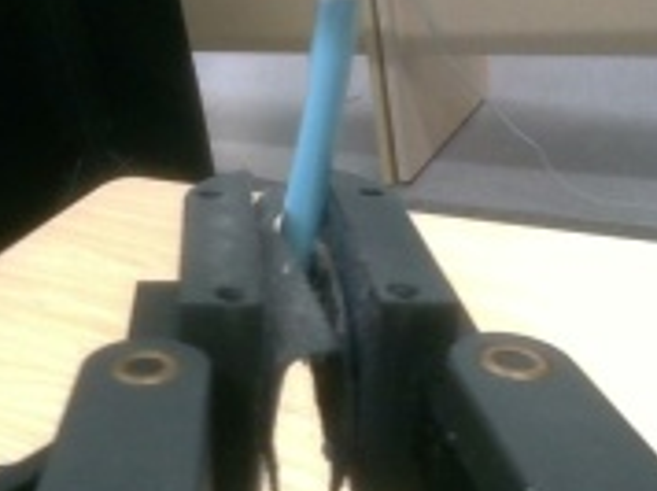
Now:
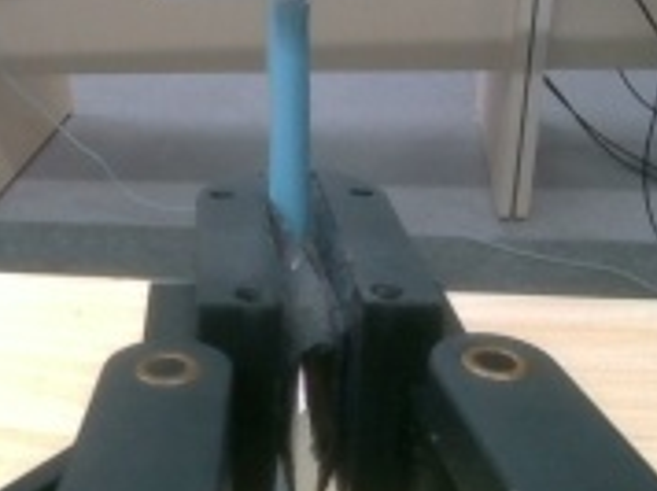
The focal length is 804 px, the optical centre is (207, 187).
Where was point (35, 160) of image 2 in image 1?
[451, 142]
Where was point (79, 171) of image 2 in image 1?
[499, 156]
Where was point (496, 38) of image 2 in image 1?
out of view
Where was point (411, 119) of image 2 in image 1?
out of view
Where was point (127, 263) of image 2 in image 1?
hidden
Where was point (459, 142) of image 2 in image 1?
out of view
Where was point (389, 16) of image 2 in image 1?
out of view
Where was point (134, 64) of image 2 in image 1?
[588, 45]
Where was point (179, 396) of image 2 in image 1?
on the gripper
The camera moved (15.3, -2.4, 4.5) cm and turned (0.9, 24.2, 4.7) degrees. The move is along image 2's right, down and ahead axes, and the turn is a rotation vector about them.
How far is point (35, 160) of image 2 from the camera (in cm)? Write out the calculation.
Match in image 1: (451, 142)
Lens distortion: small
Corrected for the turn = (451, 142) rotated by (-0.9, -24.2, -4.7) degrees = (100, 151)
Parallax in x = 100 − 35 = 65 px
Pixels from centre = 100 − 207 = -107 px
Depth = (focal length × move right − pixels from centre × move ahead) ÷ parallax = (804 × 15.3 − (-107) × 4.5) ÷ 65 = (12301.2 − (-481.5)) ÷ 65 = 12782.7 ÷ 65 = 196.7 cm
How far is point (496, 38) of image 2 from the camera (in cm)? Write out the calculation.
Match in image 1: out of view, so can't triangulate
Estimated depth ≈ 138.6 cm
